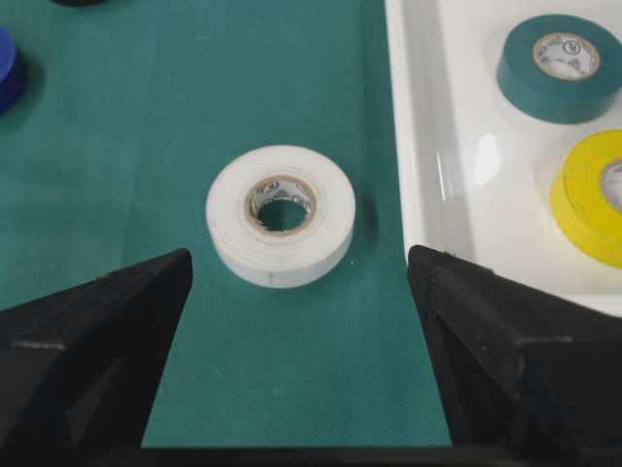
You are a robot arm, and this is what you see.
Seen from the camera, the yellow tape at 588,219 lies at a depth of 31 centimeters.
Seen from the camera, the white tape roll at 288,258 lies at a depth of 30 centimeters.
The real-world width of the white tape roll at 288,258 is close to 7 centimeters.
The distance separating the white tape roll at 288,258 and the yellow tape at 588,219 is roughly 15 centimeters.
